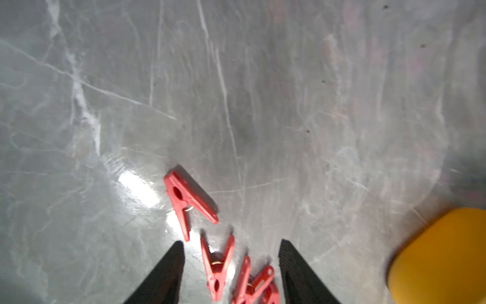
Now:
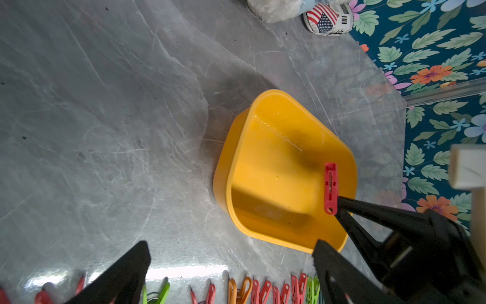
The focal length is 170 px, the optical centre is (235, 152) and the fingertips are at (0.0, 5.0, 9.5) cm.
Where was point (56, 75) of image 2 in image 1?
[354, 90]
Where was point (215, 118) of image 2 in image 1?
[435, 196]
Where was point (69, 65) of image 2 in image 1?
[367, 86]
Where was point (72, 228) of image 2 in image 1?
[287, 221]
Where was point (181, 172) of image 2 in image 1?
[376, 229]
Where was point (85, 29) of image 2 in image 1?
[396, 59]
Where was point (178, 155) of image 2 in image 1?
[384, 212]
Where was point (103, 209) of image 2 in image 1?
[311, 220]
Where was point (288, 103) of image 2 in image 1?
out of view
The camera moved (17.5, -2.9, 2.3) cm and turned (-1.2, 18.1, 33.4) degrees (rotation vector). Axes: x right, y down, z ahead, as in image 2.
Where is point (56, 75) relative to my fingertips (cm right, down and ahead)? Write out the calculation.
Same point in image 1: (354, 90)
Lens distortion: small
With the camera's turn undone = (354, 90) rotated by (1.2, -18.1, -33.4) degrees = (244, 58)
Disparity in x = 244 − 56 = 188 px
Pixels from centre = 244 − 235 = 9 px
Depth = (focal length × move right − pixels from centre × move ahead) ÷ disparity = (170 × 17.5 − 9 × 2.3) ÷ 188 = (2975 − 20.7) ÷ 188 = 2954.3 ÷ 188 = 15.7 cm
Right of the camera ≈ -16.6 cm
Down from the camera ≈ -6.7 cm
From the fingertips = (right, down, depth) − fingertips = (-16.6, -6.7, 15.7) − (0.0, 5.0, 9.5) = (-16.6, -11.7, 6.2) cm
Would the fingertips close on that exact spot? no
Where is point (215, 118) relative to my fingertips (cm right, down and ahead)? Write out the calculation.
Same point in image 1: (435, 196)
Lens distortion: small
With the camera's turn undone = (435, 196) rotated by (1.2, -18.1, -33.4) degrees = (334, 106)
Disparity in x = 334 − 215 = 119 px
Pixels from centre = 334 − 235 = 99 px
Depth = (focal length × move right − pixels from centre × move ahead) ÷ disparity = (170 × 17.5 − 99 × 2.3) ÷ 119 = (2975 − 227.7) ÷ 119 = 2747.3 ÷ 119 = 23.1 cm
Right of the camera ≈ -2.7 cm
Down from the camera ≈ -4.3 cm
From the fingertips = (right, down, depth) − fingertips = (-2.7, -4.3, 23.1) − (0.0, 5.0, 9.5) = (-2.7, -9.3, 13.6) cm
Would the fingertips close on that exact spot? no
